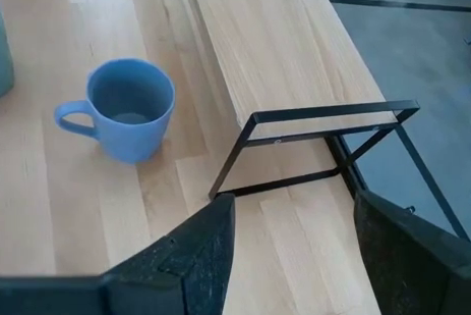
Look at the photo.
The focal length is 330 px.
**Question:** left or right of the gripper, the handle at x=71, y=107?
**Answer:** Left.

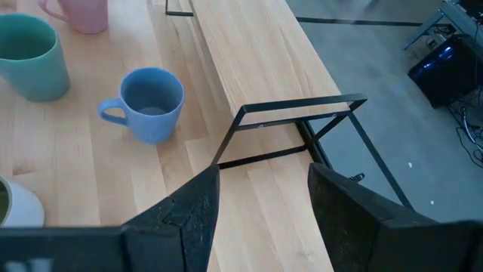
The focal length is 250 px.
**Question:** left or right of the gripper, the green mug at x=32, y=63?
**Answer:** Left.

